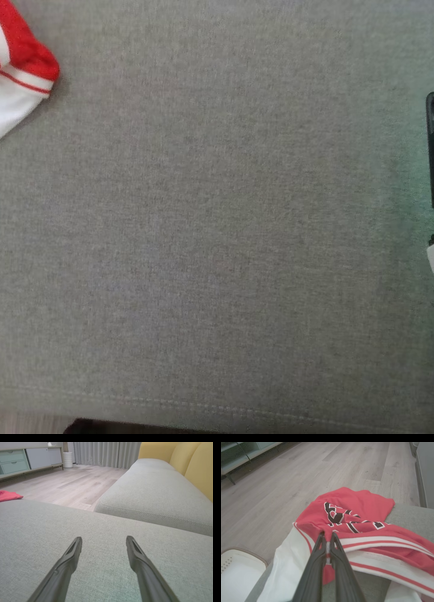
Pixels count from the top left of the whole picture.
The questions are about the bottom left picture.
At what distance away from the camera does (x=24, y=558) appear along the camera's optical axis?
17.0 centimetres

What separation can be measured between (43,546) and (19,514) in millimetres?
172

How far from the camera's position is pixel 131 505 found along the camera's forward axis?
0.461m

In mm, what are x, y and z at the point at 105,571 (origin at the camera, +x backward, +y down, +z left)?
(-159, 74, 1)

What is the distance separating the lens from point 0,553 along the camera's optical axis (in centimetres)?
17.6

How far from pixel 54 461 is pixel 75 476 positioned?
70.6 cm

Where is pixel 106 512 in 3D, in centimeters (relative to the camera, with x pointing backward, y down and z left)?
(-47.3, -4.0, 0.2)

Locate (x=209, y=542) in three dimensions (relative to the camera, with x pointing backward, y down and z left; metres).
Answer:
(-0.248, 0.047, -0.237)

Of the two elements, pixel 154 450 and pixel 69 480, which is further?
pixel 154 450

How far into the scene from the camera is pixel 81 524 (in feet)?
0.865

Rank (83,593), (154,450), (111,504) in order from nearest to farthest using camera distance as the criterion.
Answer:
(83,593) → (111,504) → (154,450)

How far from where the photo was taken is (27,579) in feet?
0.465

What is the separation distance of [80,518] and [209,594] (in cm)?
28.2

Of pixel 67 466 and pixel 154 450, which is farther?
pixel 67 466

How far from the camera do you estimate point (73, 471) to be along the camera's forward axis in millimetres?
2738

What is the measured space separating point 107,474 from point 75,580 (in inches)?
108.26

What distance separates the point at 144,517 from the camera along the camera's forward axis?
0.433 meters

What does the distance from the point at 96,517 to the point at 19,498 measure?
1.173ft

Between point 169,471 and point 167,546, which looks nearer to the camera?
point 167,546

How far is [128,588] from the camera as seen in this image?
140 mm

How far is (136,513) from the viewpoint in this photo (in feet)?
1.449

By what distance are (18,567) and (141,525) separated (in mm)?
274

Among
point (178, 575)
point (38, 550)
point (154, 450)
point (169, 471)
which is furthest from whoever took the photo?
point (154, 450)
